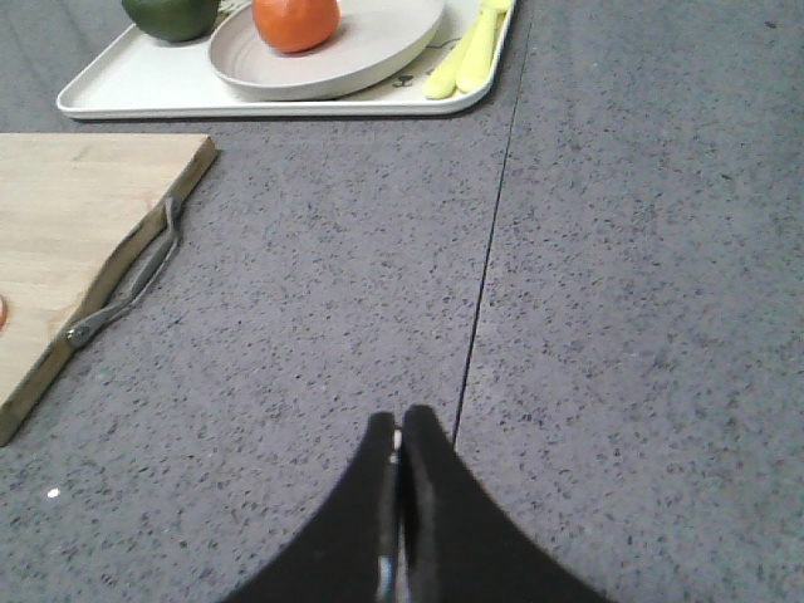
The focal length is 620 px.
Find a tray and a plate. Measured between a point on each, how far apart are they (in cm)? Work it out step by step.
Tray: pixel (143, 78), depth ≈ 56.0 cm
Plate: pixel (381, 37), depth ≈ 53.3 cm
Gap in the image plane ≈ 21.6 cm
Depth gap = 56.0 - 53.3 = 2.7 cm
Distance = sqrt(gap in the image plane^2 + depth gap^2) = sqrt(21.6^2 + 2.7^2) = 21.8 cm
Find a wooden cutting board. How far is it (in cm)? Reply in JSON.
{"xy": [82, 195], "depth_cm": 42.3}
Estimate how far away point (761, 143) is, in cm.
36.2
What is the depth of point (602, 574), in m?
0.22
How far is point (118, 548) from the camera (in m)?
0.26
